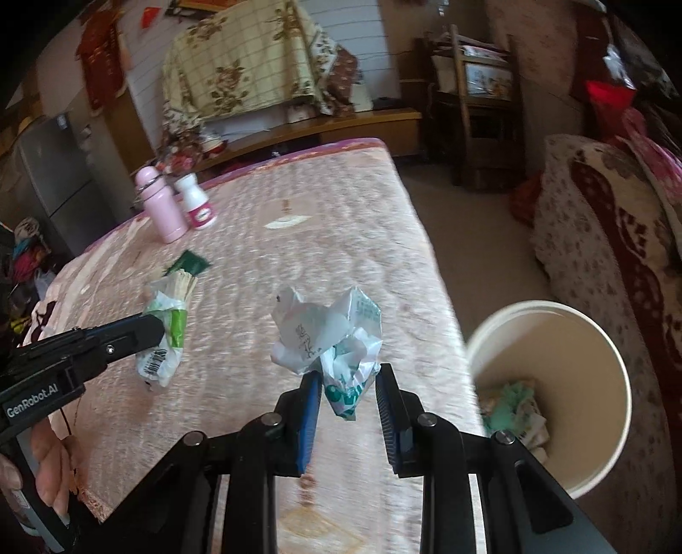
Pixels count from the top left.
Less than 73 centimeters between the lens and the spot at <296, 92>? Reply YES or NO.
NO

Less than 20 centimeters between the lens and the crumpled white wrapper @ <328, 341>? Reply YES or NO.
YES

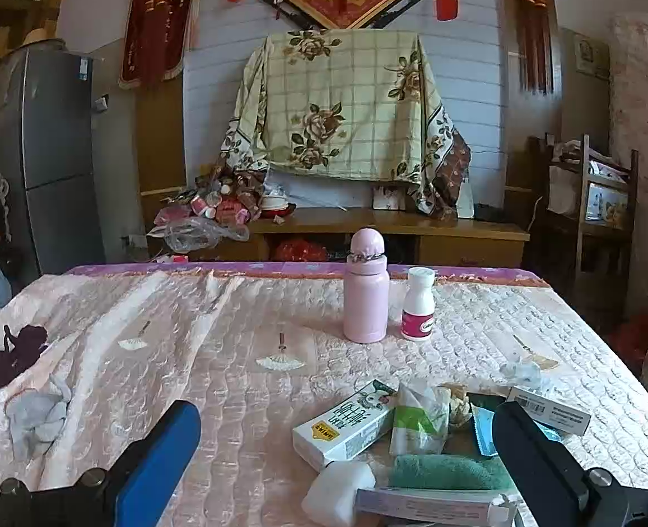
Less than 30 centimeters between the lens and the small white bottle @ <418, 305>? Reply YES or NO.
NO

Less than 20 centimeters between the lens and the pink quilted table @ <210, 347>? Reply YES or NO.
NO

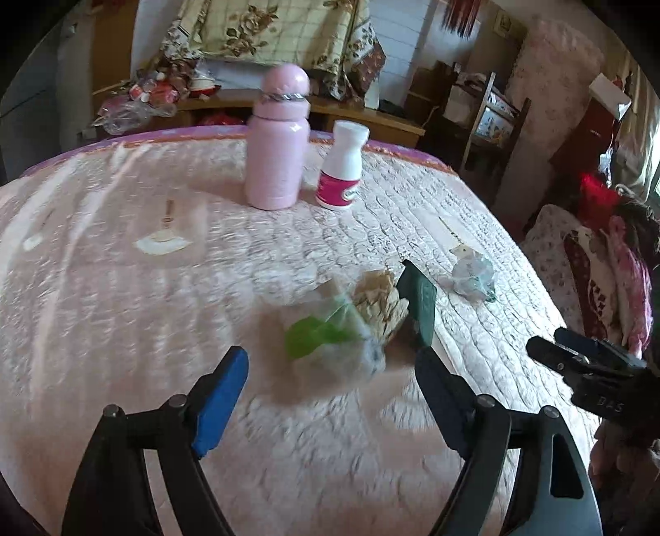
Less than 70 centimeters between the lens and the spot at <225, 190>? Reply YES or NO.
YES

Less than 62 centimeters between the lens and the spot at <375, 159>? Reply YES or NO.
YES

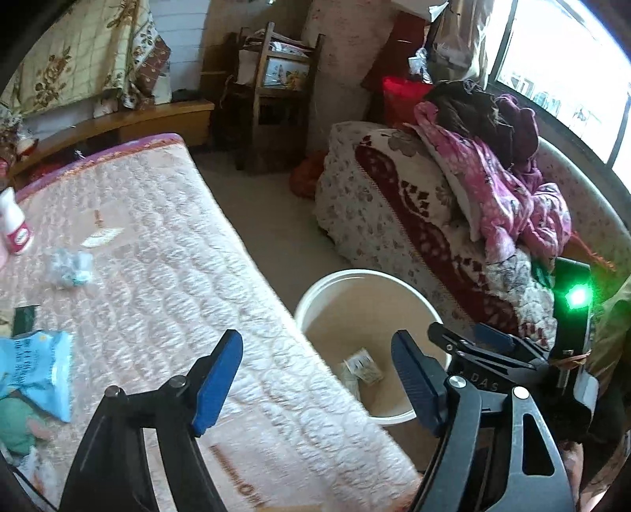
Less than 15 centimeters between the lens and the mattress @ <177, 236>? Reply YES or NO.
NO

Less than 40 centimeters between the lens and the spot at <204, 219>? Reply YES or NO.
YES

